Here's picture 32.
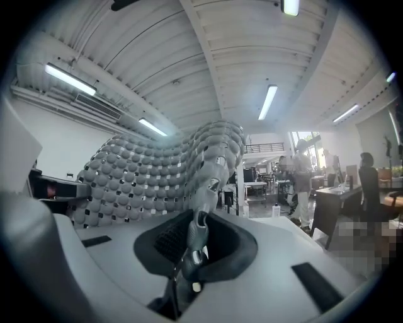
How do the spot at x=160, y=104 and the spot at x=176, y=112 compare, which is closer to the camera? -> the spot at x=160, y=104
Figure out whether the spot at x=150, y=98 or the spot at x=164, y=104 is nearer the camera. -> the spot at x=150, y=98
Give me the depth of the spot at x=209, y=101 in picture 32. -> 239 cm
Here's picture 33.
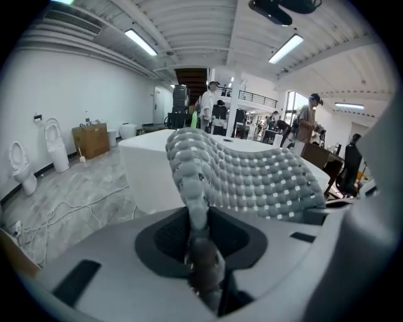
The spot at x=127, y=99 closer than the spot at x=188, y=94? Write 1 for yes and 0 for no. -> 1
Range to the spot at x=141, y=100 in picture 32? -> 181 cm
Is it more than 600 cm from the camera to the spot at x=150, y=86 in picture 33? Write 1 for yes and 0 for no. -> 0
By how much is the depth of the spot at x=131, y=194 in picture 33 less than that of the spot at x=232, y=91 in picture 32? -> 125 cm
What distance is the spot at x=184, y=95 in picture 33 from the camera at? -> 296 cm
